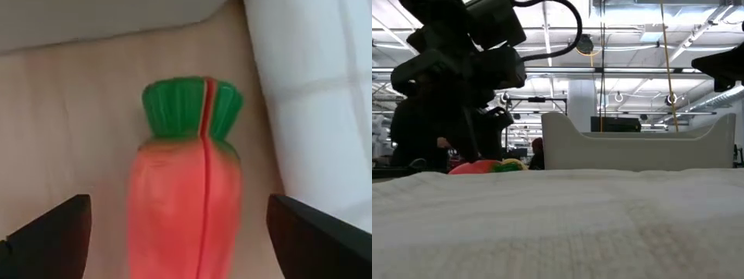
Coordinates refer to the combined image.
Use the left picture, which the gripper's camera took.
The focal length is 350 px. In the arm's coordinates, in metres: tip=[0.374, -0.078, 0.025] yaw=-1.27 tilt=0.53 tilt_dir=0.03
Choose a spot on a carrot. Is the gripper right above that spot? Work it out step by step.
Carrot: at (186, 226)
Going straight down, the gripper lands at: (183, 213)
Error right in the image ≈ -0.001 m
Error up in the image ≈ -0.004 m
Image right, in the arm's axes = (cos(yaw), sin(yaw)) = (cos(-1.27), sin(-1.27)) = (0.296, -0.955)
Image up, in the arm's axes = (-sin(yaw), cos(yaw)) = (0.955, 0.296)
Move = error right * image right + error up * image up = -0.001 * (0.296, -0.955) + (-0.004) * (0.955, 0.296) = (-0.004, 0.000) m
Goal = tip + move = (0.374, -0.078) + (-0.004, 0.000) = (0.370, -0.078) m
Length of the move = sqrt((-0.004)^2 + 0.000^2) = 0.004 m
Lined up (within 0.02 m)? 0.004 < 0.02, so yes
